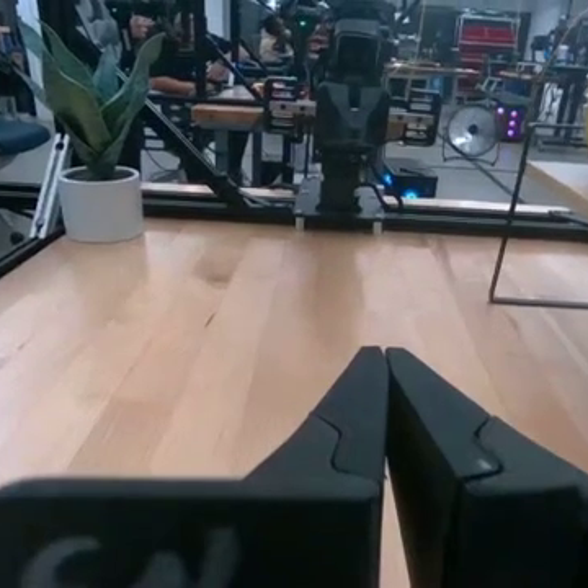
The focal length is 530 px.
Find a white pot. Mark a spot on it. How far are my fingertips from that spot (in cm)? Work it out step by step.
Where the fingertips would meet: pixel (381, 384), depth ~ 10.9 cm
White pot: pixel (102, 203), depth ~ 63.6 cm
Ahead = object depth - fingertip depth = 63.6 - 10.9 = 52.7 cm
Right of the fingertips ~ -28.6 cm
Down from the fingertips ~ -12.9 cm
Total distance = sqrt(ahead**2 + right**2 + down**2) = sqrt(52.7**2 + (-28.6)**2 + (-12.9)**2) = 61.3 cm
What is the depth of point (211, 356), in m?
0.457
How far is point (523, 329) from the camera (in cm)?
53.6
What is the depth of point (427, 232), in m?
0.764
